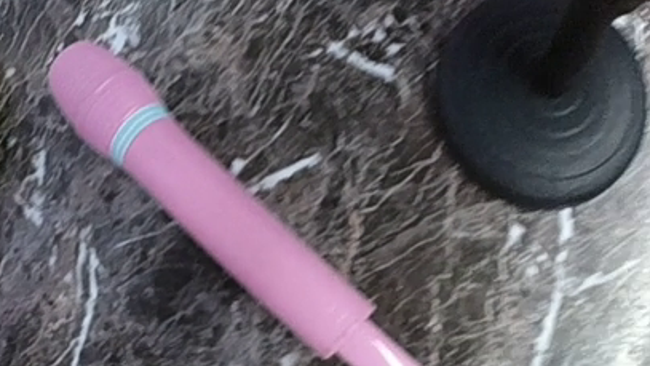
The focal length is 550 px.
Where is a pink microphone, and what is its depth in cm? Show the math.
Location: (107, 99)
Opposite edges: (208, 249), (256, 201)
Size in pixels = sqrt((256 - 208)^2 + (249 - 201)^2) = 68 px
Real size: about 3.1 cm
Distance from the camera = focal length * real size / size in pixels = 550 * 3.1 / 68 = 25.1 cm
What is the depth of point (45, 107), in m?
0.317
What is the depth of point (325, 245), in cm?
25.4
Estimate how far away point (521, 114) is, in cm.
23.4
